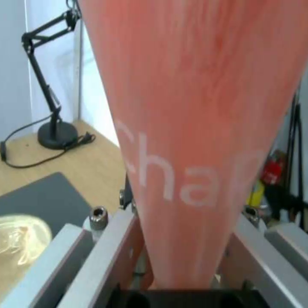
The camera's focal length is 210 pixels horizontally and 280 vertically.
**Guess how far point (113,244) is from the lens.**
75 mm

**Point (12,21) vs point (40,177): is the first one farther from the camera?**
yes

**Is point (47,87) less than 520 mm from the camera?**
no

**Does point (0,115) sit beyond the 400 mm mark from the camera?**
yes

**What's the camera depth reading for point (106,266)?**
66 mm

